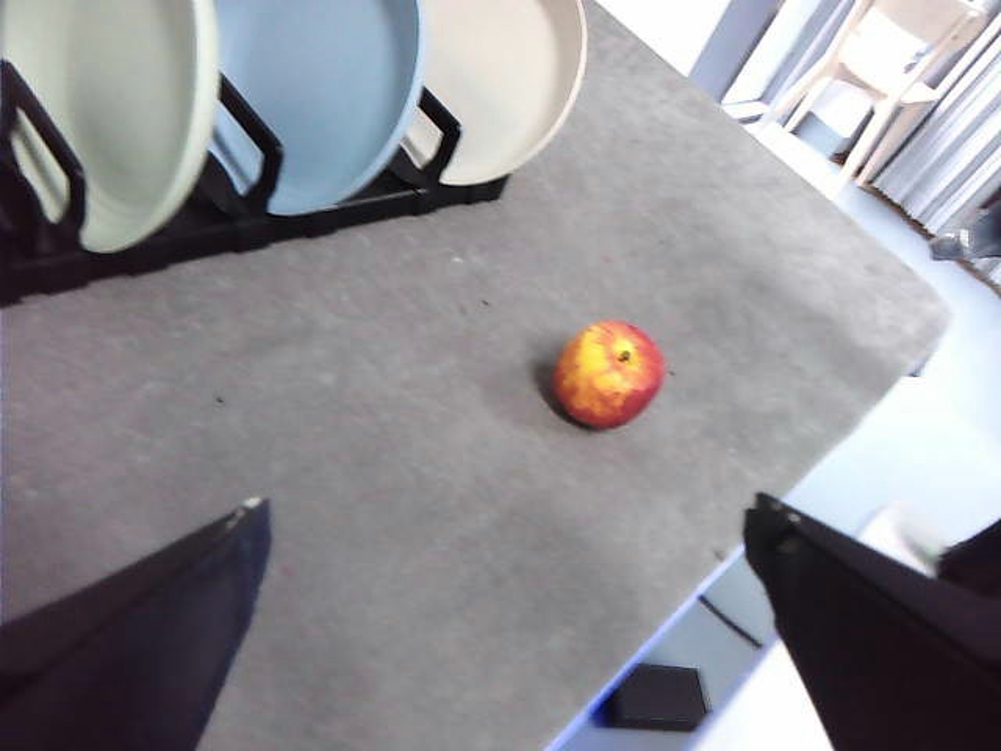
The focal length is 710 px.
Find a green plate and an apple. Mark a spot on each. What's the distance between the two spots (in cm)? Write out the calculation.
Green plate: at (110, 110), depth ≈ 41.9 cm
Apple: at (609, 374), depth ≈ 46.4 cm
Offset across the image ≈ 33.8 cm
Depth offset = 46.4 - 41.9 = 4.5 cm
Total distance = sqrt(offset across the image^2 + depth offset^2) = sqrt(33.8^2 + 4.5^2) = 34.1 cm
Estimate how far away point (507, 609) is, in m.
0.393
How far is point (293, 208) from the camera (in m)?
0.475
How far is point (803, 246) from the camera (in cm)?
82.8
